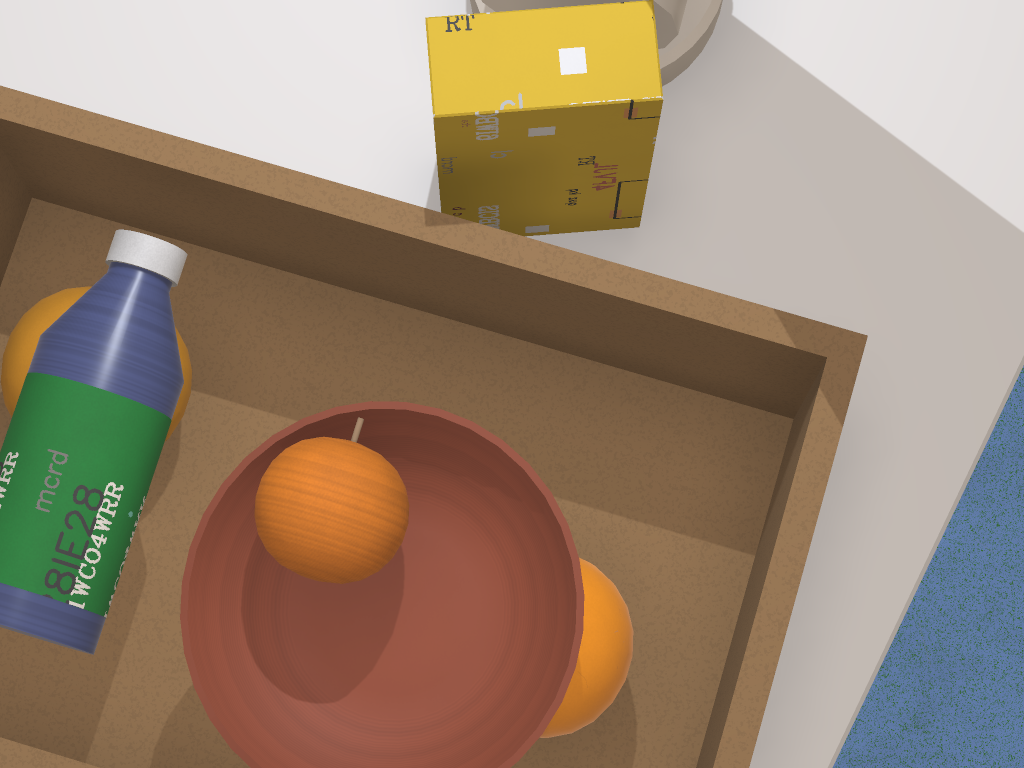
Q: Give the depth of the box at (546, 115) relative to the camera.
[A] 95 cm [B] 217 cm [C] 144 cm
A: [A] 95 cm
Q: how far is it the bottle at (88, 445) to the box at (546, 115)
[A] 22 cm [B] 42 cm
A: [A] 22 cm
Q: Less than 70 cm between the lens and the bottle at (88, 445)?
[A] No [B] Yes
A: [A] No
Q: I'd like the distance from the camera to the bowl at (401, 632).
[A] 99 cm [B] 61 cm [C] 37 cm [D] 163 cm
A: [A] 99 cm
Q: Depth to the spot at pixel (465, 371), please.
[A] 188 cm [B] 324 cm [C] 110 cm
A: [C] 110 cm
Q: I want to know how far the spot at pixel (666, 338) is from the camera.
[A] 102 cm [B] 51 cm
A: [A] 102 cm
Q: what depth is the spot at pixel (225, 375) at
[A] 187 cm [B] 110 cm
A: [B] 110 cm
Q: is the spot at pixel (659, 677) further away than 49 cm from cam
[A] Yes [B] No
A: [A] Yes
